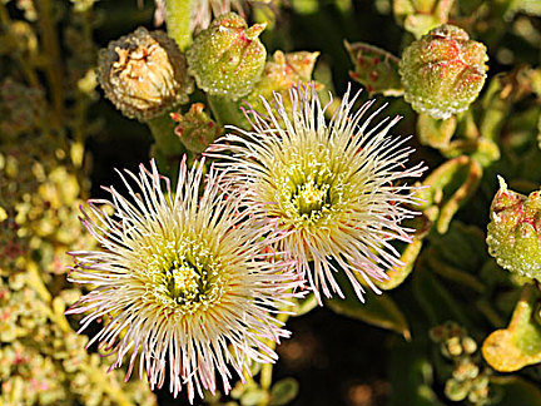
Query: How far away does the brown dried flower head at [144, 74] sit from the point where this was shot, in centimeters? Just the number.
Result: 15.4
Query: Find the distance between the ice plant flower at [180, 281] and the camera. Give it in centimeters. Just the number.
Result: 15.2
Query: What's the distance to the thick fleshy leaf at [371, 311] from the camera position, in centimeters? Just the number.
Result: 16.9
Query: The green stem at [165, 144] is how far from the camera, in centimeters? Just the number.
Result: 16.6
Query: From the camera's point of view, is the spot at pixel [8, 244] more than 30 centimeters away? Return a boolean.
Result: false
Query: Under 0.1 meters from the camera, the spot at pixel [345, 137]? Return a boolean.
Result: false
